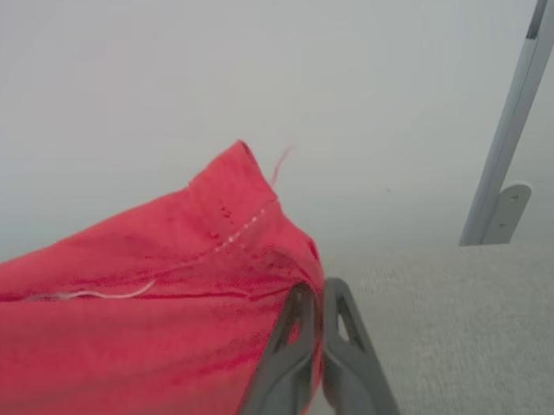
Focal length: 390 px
Q: Could you estimate how far the spot at (322,4) is from the camera?
A: 19.8 cm B: 32.8 cm
A: B
Q: How long would a straight line from the spot at (456,400) to the spot at (322,4) be?
A: 62.7 cm B: 127.1 cm C: 30.9 cm
A: C
Q: What is the depth value of the spot at (475,62)?
A: 129.6 cm B: 19.7 cm C: 36.9 cm D: 69.2 cm
A: C
Q: What is the depth value of the spot at (456,400)?
A: 47.7 cm B: 10.3 cm C: 22.2 cm
A: C
Q: Distance, the spot at (468,298) to the spot at (475,62)?
A: 49.2 cm B: 23.2 cm C: 10.9 cm
A: B
